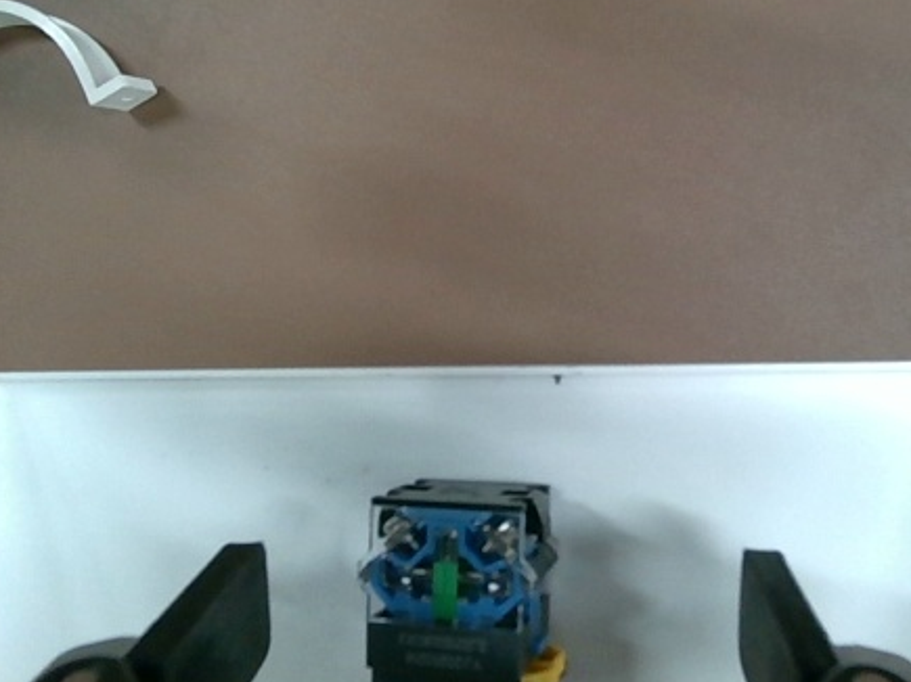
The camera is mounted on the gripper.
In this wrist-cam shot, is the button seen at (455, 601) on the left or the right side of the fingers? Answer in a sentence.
To center on the button seen at (455, 601), the arm must translate left.
